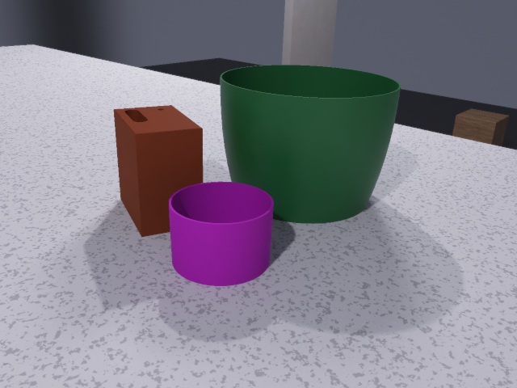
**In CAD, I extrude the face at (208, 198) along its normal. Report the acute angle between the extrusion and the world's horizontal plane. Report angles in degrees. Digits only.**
1

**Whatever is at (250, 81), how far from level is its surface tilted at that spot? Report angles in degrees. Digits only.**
89

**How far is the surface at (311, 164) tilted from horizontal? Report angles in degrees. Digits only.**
83

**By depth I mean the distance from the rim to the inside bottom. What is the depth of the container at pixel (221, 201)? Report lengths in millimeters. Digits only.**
39

